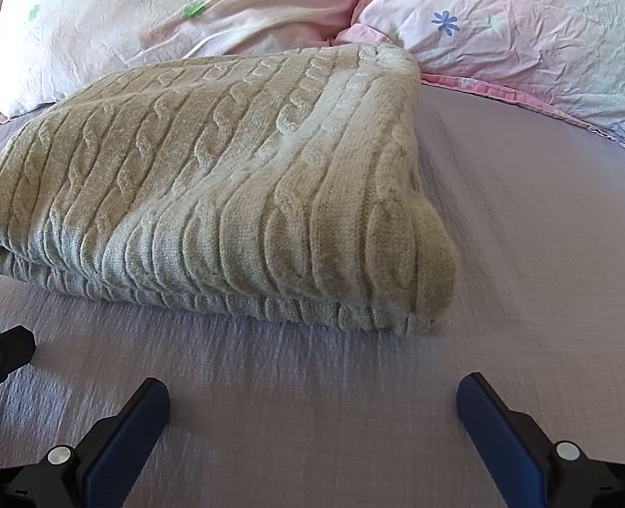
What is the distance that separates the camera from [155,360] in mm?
118

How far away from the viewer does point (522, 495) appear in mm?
56

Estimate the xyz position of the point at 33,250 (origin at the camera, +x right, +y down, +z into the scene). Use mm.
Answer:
(-118, -4, 112)

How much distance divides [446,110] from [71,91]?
0.410m

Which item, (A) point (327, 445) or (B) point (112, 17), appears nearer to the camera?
(A) point (327, 445)

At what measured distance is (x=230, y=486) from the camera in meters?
0.089

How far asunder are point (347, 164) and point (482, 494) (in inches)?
4.41

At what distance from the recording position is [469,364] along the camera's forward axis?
116 mm

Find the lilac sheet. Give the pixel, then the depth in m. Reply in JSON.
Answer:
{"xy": [567, 252], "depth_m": 0.154}

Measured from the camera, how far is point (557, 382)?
0.352ft

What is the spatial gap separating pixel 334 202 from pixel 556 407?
0.115 m

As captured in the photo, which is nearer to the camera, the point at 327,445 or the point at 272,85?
the point at 327,445

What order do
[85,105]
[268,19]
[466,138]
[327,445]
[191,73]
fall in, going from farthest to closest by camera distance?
1. [268,19]
2. [466,138]
3. [191,73]
4. [85,105]
5. [327,445]

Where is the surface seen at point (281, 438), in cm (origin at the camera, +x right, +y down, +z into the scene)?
(-1.0, 5.9, 10.0)

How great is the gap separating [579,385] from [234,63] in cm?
24.5

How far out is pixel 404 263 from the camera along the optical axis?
3.15 inches

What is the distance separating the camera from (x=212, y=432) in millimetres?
101

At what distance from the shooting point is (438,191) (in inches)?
7.22
